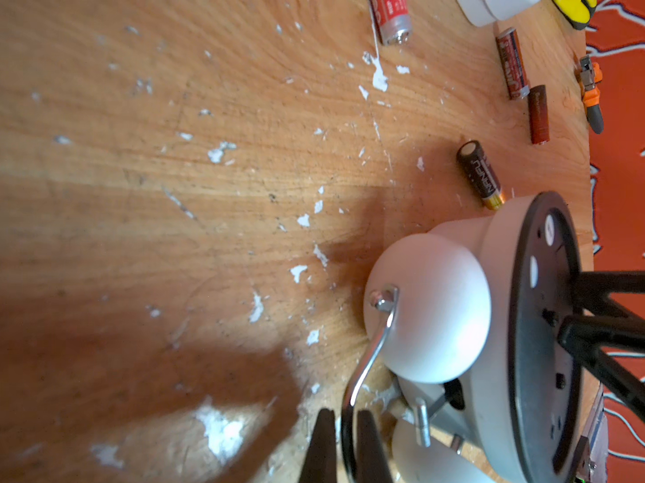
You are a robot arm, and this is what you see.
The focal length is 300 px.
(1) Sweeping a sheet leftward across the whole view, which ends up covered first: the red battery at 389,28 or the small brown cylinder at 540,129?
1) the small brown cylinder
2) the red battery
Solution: 1) the small brown cylinder
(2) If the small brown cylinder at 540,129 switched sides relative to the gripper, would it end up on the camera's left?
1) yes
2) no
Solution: 1) yes
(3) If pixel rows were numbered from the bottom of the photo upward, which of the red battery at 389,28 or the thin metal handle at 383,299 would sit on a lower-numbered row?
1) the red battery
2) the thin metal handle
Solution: 2) the thin metal handle
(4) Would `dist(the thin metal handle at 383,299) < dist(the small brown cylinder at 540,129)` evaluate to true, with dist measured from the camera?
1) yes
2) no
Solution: 1) yes
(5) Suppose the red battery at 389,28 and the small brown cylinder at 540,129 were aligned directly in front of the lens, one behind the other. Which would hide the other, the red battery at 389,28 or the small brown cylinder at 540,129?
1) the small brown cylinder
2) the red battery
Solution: 2) the red battery
